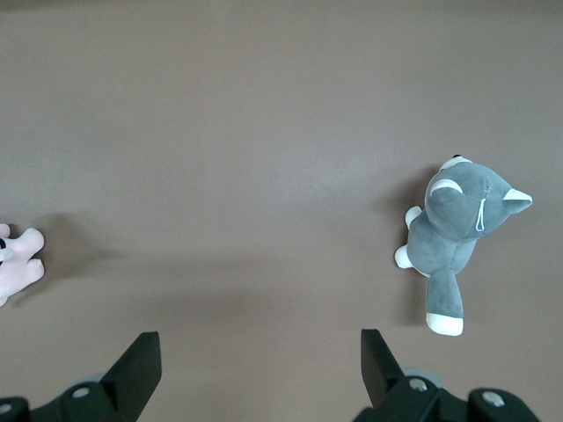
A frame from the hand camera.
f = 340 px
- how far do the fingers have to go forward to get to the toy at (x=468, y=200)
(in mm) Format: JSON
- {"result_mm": 307}
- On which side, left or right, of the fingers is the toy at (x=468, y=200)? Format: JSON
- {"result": "right"}
